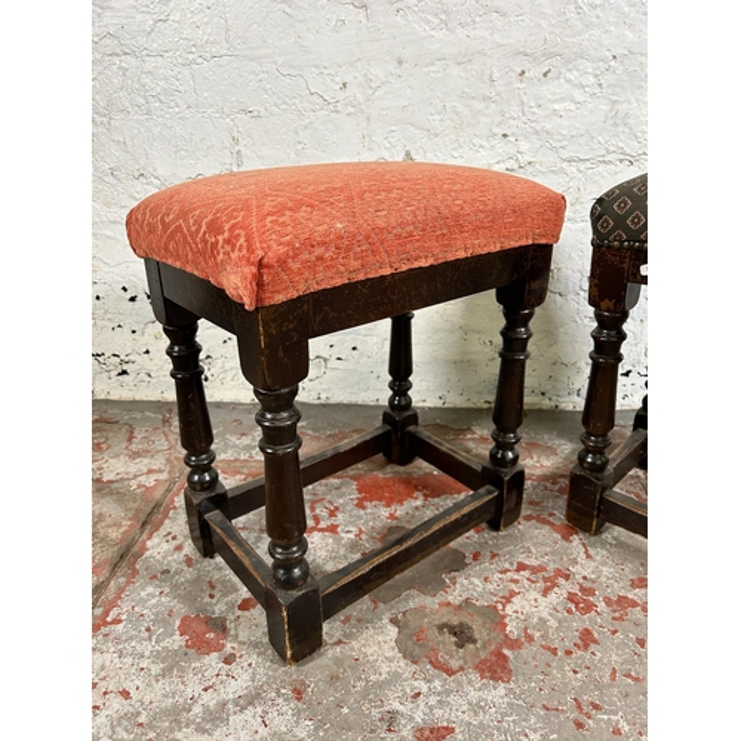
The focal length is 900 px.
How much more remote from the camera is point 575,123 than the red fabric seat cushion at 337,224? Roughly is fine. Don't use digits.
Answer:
fifty-three centimetres
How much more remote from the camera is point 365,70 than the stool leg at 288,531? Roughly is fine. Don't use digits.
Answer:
forty-two centimetres
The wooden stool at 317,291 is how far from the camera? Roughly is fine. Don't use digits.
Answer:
eighty-three centimetres
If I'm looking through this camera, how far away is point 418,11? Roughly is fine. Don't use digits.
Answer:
one hundred thirty centimetres
